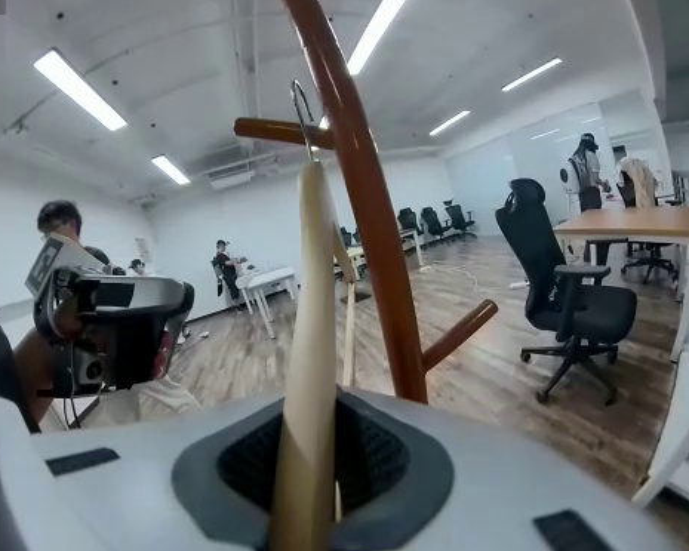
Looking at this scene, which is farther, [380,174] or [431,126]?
[431,126]

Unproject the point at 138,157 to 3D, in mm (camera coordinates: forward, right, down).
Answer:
(2499, -3302, -1927)

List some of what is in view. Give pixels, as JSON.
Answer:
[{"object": "hook", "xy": [301, 116]}, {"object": "hanger", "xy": [310, 338]}]

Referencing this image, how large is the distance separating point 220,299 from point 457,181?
6820 mm

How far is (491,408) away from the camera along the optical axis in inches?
39.05

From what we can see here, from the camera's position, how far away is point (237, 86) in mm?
2227

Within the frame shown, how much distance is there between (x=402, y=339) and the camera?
0.188 m

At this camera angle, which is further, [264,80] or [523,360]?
[264,80]

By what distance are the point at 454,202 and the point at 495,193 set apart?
1351 millimetres

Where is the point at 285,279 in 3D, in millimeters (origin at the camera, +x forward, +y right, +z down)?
(2798, -759, 49)

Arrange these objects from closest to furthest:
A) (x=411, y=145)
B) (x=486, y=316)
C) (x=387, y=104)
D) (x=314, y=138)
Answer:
(x=314, y=138) < (x=486, y=316) < (x=387, y=104) < (x=411, y=145)

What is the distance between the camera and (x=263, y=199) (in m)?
4.534

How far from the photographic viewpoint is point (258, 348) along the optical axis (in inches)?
97.88

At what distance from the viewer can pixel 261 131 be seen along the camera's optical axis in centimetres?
15.8

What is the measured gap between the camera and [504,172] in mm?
4410

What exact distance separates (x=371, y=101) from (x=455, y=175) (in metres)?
3.330

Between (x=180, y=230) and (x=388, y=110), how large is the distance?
5.304m

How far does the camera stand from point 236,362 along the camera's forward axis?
7.425 ft
